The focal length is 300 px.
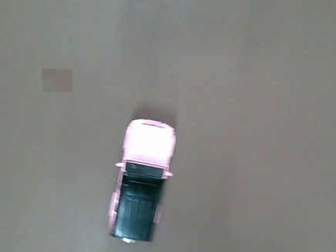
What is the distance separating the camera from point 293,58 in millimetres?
335

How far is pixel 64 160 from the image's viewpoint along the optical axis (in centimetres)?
33.1

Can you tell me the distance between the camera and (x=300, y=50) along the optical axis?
0.334m

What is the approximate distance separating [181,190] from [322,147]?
0.592ft

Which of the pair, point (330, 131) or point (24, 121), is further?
point (330, 131)

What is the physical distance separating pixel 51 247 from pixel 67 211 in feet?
0.164

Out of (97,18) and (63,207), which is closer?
(97,18)

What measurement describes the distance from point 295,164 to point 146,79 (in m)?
0.205

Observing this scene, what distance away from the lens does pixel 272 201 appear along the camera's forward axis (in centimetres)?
35.7

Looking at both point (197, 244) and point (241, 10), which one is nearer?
point (241, 10)

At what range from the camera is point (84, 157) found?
33.3 centimetres

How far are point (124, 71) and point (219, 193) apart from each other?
0.585 feet

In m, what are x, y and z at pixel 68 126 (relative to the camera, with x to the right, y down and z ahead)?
(-0.106, 0.001, 0.327)

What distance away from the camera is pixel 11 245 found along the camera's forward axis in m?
0.339

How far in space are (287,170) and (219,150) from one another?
91mm

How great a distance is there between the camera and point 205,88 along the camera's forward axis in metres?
0.333

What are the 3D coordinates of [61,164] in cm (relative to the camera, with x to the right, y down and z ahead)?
(-11.7, 4.2, 33.1)

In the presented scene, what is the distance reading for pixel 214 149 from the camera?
34.3cm

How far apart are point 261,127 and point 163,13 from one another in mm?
165

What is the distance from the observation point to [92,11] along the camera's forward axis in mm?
313

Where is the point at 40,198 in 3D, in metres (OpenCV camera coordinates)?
(-0.142, 0.081, 0.335)
